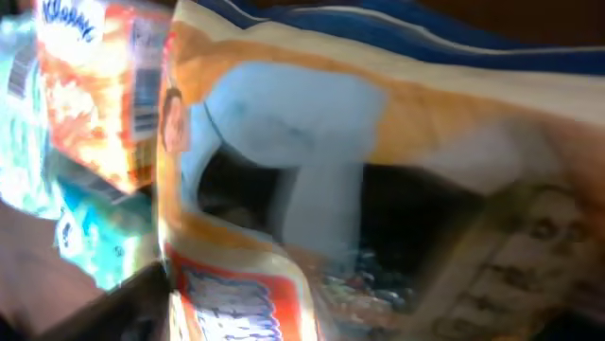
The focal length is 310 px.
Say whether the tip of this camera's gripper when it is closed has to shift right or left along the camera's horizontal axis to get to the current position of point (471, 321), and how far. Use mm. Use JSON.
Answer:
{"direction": "right", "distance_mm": 39}

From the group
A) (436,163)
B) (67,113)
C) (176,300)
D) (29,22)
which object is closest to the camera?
(436,163)

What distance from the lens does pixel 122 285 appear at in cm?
7.5

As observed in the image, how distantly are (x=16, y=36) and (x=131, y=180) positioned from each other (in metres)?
0.097

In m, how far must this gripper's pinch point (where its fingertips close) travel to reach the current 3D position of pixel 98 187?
0.122

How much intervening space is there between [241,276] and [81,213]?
117 millimetres

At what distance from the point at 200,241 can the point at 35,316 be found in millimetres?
412

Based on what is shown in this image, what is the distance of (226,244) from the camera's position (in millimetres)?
74

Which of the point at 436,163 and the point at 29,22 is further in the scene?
the point at 29,22

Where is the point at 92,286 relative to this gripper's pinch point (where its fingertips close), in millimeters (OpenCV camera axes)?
(-165, 58, 146)

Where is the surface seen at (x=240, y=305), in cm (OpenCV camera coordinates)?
(-1.5, 3.5, 7.9)

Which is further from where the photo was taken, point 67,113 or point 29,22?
point 29,22

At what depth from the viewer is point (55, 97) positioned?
0.125 m

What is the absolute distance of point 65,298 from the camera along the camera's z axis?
279mm

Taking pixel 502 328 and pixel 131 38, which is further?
pixel 131 38

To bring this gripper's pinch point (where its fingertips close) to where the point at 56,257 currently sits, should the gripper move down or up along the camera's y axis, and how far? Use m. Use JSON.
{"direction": "down", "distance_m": 0.041}

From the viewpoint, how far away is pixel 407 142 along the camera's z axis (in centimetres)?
6.1

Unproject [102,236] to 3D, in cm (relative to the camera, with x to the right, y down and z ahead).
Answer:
(-9.1, 3.1, 14.1)

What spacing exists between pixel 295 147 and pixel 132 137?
85 millimetres

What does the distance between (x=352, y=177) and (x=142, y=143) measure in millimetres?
97

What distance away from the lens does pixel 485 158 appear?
2.32 inches

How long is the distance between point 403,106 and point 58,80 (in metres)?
0.133

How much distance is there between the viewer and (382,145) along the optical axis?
0.062 m

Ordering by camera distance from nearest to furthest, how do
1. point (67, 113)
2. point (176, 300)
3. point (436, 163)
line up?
point (436, 163), point (176, 300), point (67, 113)

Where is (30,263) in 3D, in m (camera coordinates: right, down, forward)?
(-0.266, 0.094, 0.301)

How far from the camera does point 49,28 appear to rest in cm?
11.2

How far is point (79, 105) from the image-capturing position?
0.394 feet
